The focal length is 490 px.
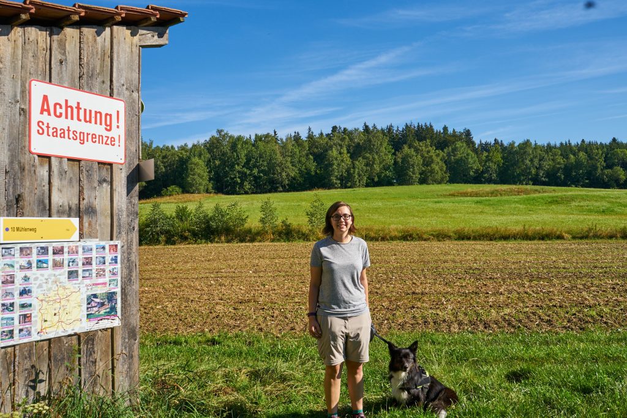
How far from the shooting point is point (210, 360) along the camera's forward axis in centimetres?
668

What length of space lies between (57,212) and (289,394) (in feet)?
9.74

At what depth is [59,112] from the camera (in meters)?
4.27

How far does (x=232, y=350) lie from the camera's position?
7.56 meters

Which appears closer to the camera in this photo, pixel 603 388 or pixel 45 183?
pixel 45 183

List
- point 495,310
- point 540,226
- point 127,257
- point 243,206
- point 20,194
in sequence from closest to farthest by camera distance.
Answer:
point 20,194
point 127,257
point 495,310
point 540,226
point 243,206

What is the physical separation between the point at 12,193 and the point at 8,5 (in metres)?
1.46

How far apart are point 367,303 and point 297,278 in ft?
37.7

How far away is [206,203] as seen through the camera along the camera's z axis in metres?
57.1

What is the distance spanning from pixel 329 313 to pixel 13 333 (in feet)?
8.48

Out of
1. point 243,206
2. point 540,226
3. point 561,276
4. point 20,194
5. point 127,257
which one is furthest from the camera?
point 243,206

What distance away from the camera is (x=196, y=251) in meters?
25.5

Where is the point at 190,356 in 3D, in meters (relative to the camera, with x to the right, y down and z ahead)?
(-1.74, 2.10, 6.99)

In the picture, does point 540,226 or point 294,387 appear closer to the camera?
point 294,387

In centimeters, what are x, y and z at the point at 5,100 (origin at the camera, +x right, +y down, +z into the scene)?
(-247, -87, 395)

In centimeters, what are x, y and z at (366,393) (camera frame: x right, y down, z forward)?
(57, 199, 532)

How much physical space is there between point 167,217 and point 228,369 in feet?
90.4

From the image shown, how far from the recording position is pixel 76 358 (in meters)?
4.30

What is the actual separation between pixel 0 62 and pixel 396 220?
1442 inches

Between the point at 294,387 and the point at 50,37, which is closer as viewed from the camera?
the point at 50,37

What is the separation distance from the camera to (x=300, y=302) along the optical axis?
1191cm

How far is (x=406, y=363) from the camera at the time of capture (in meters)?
4.35

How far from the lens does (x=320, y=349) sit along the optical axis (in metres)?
4.37
